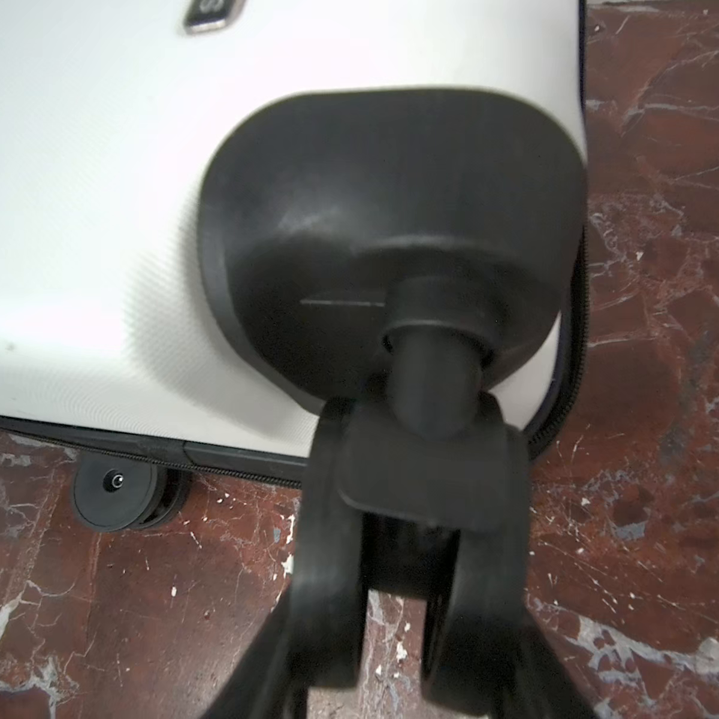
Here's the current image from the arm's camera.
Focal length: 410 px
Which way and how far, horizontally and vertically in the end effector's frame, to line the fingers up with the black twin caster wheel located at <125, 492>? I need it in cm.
It's 16.5 cm left and 9.4 cm down.
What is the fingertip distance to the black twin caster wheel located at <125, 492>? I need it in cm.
Around 23.2 cm, I'd say.
